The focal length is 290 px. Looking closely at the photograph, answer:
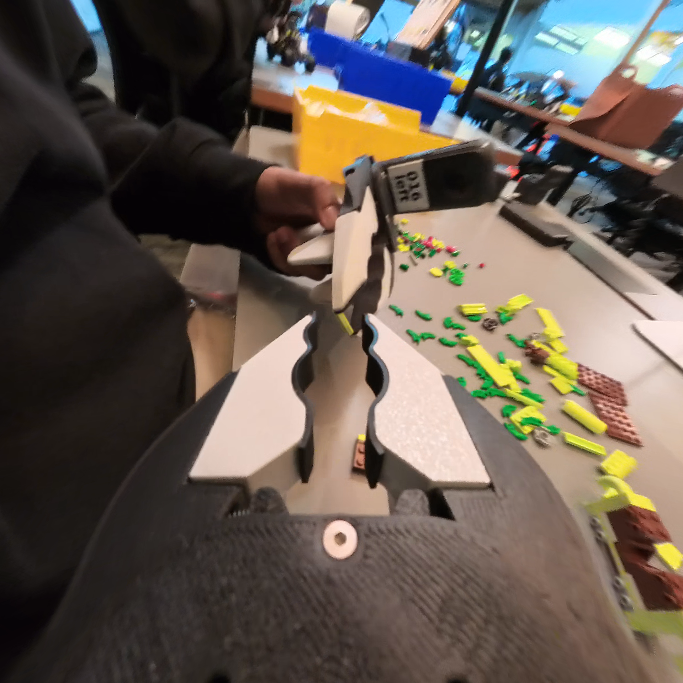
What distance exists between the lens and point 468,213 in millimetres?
563

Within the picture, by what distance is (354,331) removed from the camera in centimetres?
16.5

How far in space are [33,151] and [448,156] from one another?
23.7 cm

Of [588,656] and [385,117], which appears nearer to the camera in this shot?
[588,656]

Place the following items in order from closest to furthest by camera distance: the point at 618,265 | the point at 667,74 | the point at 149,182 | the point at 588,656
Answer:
the point at 588,656 < the point at 149,182 < the point at 618,265 < the point at 667,74

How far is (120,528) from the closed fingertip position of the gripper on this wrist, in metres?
0.118

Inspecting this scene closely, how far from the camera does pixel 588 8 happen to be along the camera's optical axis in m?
4.360

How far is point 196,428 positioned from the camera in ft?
0.244

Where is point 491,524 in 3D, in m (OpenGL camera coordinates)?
(0.029, -0.036, -0.056)

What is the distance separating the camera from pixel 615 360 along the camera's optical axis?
0.332 metres

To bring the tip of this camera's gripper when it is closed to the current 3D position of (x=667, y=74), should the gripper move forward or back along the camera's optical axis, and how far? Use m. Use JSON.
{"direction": "forward", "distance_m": 4.111}

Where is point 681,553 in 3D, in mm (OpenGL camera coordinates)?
(228, -142, -192)

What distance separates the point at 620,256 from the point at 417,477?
806 millimetres

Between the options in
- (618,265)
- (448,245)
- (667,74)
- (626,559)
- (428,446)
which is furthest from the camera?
(667,74)

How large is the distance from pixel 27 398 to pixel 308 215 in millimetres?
195

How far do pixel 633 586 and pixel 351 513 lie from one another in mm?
163

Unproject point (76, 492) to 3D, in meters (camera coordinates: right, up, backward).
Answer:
(-0.108, -0.061, -0.116)

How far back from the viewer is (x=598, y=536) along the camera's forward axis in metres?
0.184

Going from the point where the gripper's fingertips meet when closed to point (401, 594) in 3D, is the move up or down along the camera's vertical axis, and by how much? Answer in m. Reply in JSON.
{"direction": "down", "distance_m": 0.053}

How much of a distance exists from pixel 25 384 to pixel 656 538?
1.048 ft

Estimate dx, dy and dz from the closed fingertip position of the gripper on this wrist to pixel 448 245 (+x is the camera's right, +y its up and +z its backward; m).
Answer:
(0.164, 0.133, -0.289)

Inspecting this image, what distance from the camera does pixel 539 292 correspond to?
1.333 feet

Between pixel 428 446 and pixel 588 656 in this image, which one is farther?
pixel 428 446

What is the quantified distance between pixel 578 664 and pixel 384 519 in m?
0.030

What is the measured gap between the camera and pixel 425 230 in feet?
1.512

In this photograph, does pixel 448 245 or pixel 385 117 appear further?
pixel 385 117

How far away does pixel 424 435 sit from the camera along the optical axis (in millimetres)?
73
